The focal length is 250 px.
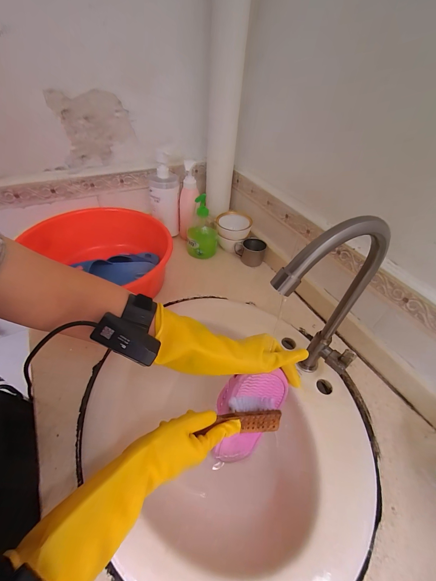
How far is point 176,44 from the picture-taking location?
1.609 feet

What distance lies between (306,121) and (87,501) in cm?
77.8

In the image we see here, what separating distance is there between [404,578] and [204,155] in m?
0.918

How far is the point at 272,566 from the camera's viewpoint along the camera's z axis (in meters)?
0.268

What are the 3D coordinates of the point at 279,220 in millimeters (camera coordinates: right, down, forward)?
(156, -174, 639)

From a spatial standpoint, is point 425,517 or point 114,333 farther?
point 425,517

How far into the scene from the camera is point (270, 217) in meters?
0.668

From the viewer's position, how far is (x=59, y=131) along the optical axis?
0.583m

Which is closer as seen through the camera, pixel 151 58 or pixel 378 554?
pixel 378 554

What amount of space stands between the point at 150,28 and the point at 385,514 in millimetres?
880

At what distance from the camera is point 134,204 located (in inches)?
28.60

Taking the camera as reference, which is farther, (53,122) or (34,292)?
(53,122)

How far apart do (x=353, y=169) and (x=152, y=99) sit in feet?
1.650

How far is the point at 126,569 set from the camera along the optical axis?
0.264 m

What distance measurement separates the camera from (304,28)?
352 millimetres

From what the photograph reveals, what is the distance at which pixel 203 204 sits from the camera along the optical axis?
65.5 centimetres

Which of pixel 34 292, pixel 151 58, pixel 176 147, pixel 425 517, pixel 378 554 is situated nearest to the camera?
pixel 34 292

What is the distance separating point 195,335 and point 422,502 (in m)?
0.411

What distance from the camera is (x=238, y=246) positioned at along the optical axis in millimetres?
695

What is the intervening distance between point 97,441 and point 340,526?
1.201 ft

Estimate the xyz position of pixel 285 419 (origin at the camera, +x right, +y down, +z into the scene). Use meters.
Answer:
(0.132, 0.254, 0.461)

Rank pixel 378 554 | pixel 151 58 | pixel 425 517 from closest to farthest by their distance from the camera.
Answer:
1. pixel 378 554
2. pixel 425 517
3. pixel 151 58

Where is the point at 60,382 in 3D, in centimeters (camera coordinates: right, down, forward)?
(-27.8, 16.5, 42.5)
